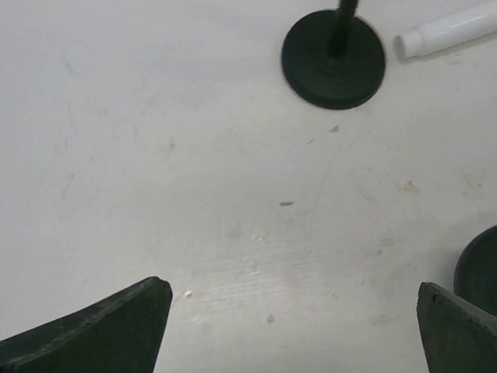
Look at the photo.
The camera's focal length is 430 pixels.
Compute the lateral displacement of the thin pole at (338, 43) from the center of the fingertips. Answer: 3.2 cm to the right
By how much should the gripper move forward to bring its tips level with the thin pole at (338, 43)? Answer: 32.5 cm
